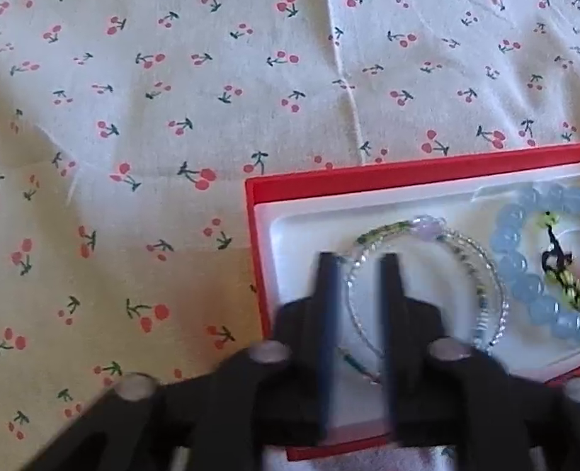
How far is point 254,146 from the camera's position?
0.209 meters

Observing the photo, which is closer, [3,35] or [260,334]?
[260,334]

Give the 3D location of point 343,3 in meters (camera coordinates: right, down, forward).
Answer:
(0.030, -0.141, 0.239)

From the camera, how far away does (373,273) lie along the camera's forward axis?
152 mm

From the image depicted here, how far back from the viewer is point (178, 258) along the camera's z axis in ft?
0.600

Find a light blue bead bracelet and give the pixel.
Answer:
[524,287]

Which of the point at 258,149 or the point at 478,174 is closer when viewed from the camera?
the point at 478,174

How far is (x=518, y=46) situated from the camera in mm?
246

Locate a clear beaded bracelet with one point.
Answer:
(488,280)

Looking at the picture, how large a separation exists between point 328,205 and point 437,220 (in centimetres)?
4.2

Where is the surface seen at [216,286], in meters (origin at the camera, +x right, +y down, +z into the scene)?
(-0.032, 0.022, 0.185)

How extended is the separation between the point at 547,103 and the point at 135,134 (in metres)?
0.238

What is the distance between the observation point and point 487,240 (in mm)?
157

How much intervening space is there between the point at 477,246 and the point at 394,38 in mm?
153

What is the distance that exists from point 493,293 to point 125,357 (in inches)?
5.68

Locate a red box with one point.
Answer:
(418, 170)

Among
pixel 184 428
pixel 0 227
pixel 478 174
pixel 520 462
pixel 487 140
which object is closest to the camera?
pixel 520 462

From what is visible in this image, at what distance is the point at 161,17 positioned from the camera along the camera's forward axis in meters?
0.238

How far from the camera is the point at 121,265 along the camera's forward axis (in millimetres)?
168

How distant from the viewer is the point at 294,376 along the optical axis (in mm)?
81
